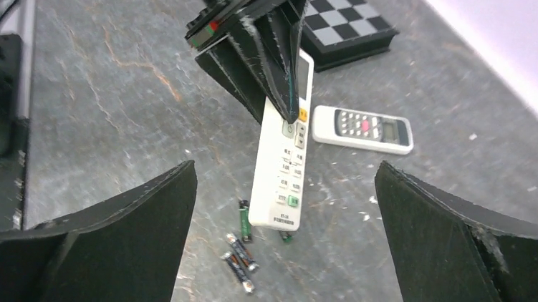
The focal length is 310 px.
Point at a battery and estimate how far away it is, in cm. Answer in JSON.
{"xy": [243, 253], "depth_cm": 30.2}
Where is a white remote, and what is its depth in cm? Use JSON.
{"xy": [274, 209], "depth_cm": 20.9}
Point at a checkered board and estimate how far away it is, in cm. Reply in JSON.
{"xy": [348, 33], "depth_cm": 48.4}
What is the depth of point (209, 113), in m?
0.402
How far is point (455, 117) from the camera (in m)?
0.468
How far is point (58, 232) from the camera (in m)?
0.065
